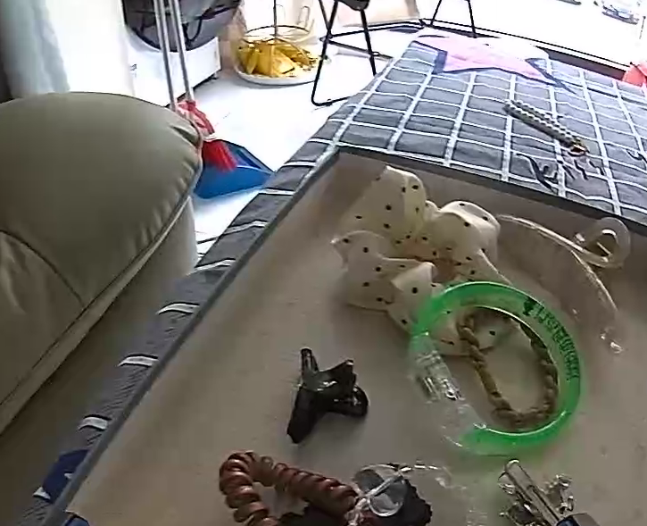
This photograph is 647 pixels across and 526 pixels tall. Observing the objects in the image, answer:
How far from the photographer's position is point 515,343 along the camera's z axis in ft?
0.82

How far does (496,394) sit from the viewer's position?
22.0 centimetres

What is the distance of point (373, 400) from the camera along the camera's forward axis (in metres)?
0.23

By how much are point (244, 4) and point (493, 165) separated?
1928 millimetres

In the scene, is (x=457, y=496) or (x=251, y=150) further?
(x=251, y=150)

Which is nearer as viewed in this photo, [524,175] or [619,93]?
[524,175]

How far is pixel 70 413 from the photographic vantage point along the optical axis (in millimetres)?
492

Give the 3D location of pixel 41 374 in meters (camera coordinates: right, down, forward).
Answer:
(-0.266, 0.096, 0.464)

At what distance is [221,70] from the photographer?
2132 mm

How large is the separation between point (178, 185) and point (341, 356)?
14.70 inches

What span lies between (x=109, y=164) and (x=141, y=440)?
1.332 ft

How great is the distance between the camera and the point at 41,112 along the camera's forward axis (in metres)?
0.61

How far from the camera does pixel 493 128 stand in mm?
450

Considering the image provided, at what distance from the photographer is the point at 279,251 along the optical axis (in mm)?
280

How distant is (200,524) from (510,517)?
4.58 inches

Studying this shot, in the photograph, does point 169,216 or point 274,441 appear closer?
point 274,441

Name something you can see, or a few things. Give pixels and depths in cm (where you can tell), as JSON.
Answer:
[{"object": "grey tray", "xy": [219, 329], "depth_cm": 23.8}, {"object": "dotted scrunchie", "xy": [406, 249], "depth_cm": 26.3}, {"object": "brown coil tie", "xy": [263, 490]}, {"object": "green bangle", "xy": [562, 410]}]

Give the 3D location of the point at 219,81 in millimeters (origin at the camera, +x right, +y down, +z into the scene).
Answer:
(-403, -724, 2075)
